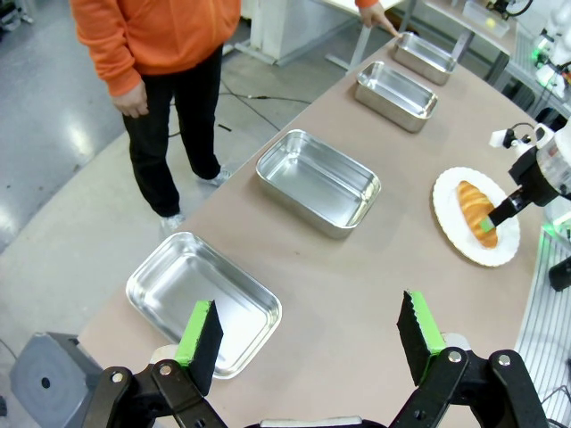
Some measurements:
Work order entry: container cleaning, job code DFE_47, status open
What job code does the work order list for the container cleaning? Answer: The job code listed for the container cleaning is DFE_47.
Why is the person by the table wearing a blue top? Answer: The person's top is actually orange, not blue.
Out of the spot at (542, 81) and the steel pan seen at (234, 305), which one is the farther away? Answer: spot at (542, 81)
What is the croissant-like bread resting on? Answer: The bread is resting on a white plate.
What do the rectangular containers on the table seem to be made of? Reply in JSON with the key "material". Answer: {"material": "metal"}
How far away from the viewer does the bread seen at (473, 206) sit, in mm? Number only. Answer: 553
